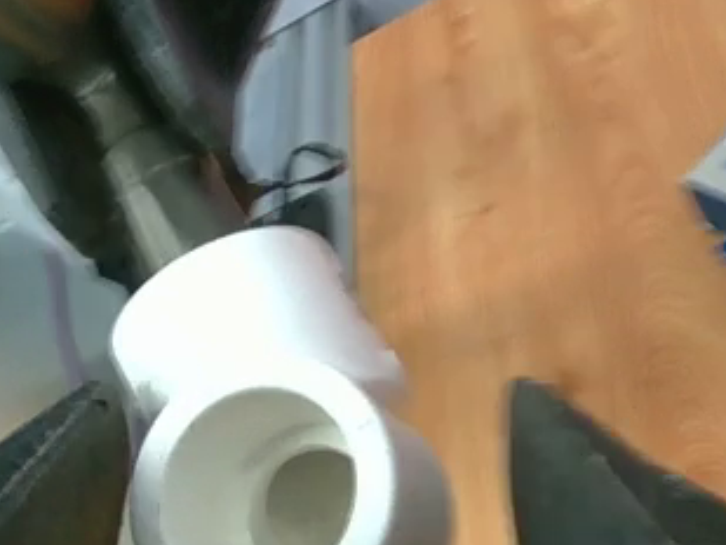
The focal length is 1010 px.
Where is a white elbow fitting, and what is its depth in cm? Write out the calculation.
Pixel: (290, 503)
Edges: (129, 506), (388, 402)
Span in the image = √((388 - 129)² + (506 - 402)²) = 279 px
Actual span ≈ 3.7 cm
Distance from the camera = focal length · actual span / span in the image = 1010 · 3.7 / 279 = 13.4 cm
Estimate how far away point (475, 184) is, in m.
0.574
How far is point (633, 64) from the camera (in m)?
0.552
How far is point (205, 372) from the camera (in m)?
0.141
